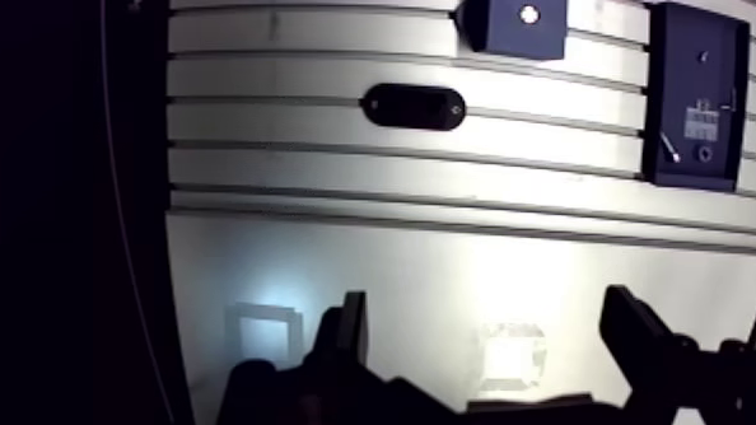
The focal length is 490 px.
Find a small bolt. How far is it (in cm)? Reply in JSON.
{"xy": [673, 153], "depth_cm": 48.4}
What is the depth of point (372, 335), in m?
0.569
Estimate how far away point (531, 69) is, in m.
0.482
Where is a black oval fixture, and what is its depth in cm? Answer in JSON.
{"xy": [413, 106], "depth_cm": 47.7}
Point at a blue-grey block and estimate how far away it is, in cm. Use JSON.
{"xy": [500, 33], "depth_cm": 40.1}
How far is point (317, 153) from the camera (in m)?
0.508
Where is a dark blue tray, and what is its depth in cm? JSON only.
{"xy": [695, 52], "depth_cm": 45.8}
